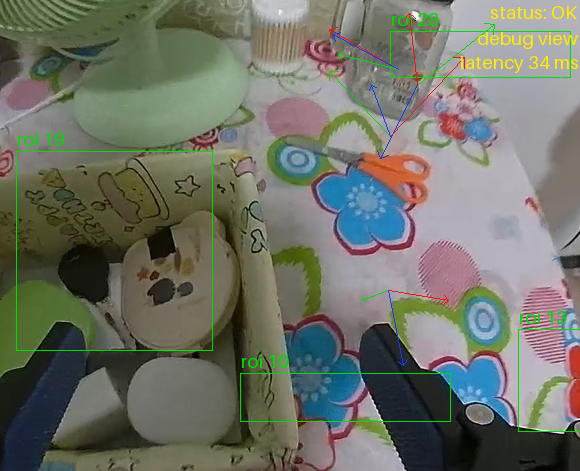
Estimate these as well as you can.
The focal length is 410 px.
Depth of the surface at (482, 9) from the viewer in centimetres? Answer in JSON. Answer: {"result_cm": 41.8}
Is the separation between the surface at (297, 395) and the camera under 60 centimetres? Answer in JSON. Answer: {"result": true}
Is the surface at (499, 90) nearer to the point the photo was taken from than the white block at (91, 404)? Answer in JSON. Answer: {"result": false}
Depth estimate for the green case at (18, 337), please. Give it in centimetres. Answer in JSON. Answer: {"result_cm": 18.7}
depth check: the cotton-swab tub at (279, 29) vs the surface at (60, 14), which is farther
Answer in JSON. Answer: {"result": "cotton-swab tub at (279, 29)"}
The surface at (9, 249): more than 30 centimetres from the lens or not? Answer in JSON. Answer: {"result": false}
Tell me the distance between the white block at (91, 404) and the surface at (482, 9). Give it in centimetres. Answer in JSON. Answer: {"result_cm": 55.6}
